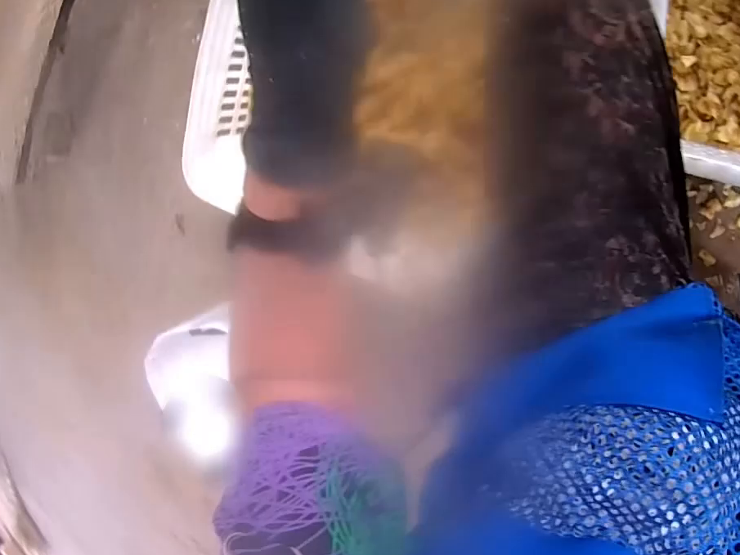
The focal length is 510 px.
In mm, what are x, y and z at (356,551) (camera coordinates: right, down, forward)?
(-9, 128, 210)

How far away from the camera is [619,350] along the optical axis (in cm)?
26.7

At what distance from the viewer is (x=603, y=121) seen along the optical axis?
25.7 centimetres

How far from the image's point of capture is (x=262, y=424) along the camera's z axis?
0.888ft

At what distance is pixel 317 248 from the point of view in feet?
0.898

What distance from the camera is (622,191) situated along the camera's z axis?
27.3 cm

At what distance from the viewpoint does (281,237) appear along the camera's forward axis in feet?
0.887

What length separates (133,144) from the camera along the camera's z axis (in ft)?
3.376

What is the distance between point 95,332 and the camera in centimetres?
132.5

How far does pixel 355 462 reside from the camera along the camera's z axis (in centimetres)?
25.0
